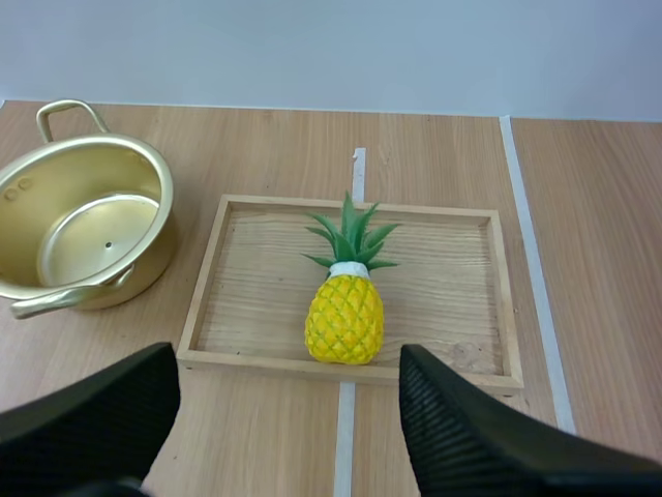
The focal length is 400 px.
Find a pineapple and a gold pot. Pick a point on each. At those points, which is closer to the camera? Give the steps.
Pineapple: pixel (345, 315), depth ≈ 27.6 cm
Gold pot: pixel (88, 230), depth ≈ 38.6 cm
Compare the depths: 27.6 < 38.6
Closer to the camera: pineapple
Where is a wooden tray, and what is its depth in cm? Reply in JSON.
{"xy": [447, 299], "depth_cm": 34.1}
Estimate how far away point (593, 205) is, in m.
0.394
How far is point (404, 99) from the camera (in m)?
0.452
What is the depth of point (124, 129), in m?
0.463
